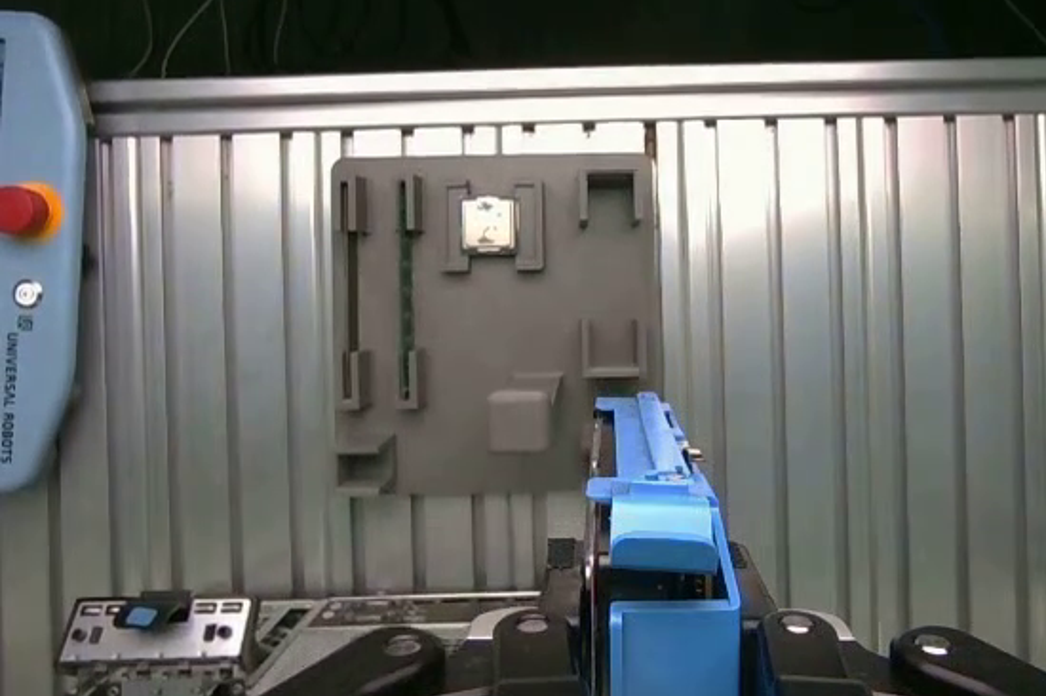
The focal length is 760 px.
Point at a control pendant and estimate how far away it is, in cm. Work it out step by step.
Pixel: (29, 310)
Edges: (44, 18), (44, 464)
Apparent size = 464 − 18 = 446 px
Real size ≈ 27.4 cm
Depth = focal length × real size / apparent size = 760 × 27.4 / 446 = 46.7 cm
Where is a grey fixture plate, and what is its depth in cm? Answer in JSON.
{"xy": [497, 367], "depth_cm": 47.9}
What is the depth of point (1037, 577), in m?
0.48
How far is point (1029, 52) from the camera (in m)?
1.29
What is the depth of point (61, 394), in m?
0.45
